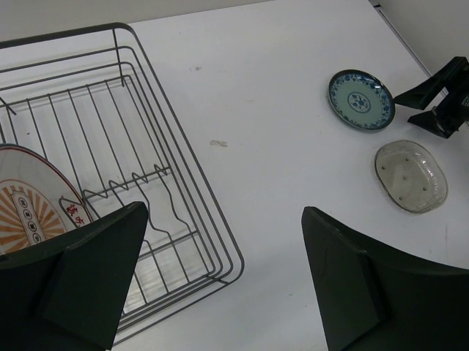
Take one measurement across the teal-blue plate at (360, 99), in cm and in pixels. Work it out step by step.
True span ≈ 15.0 cm
Edge pixels: (335, 74), (386, 125)
Span in pixels = sqrt((386 - 335)^2 + (125 - 74)^2) = 72 px
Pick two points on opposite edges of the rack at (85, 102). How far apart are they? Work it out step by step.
True span ≈ 43.5 cm
Edge pixels: (42, 35), (180, 310)
Span in pixels = sqrt((180 - 42)^2 + (310 - 35)^2) = 308 px
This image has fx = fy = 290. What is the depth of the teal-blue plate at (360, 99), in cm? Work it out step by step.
Depth = focal length * true span / span in pixels = 290 * 15.0 / 72 = 60.4 cm
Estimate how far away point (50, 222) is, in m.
0.334
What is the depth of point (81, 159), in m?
0.449
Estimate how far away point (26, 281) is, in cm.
6.6
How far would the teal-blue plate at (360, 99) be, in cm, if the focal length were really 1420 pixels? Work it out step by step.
Depth = focal length * true span / span in pixels = 1420 * 15.0 / 72 = 295.8 cm
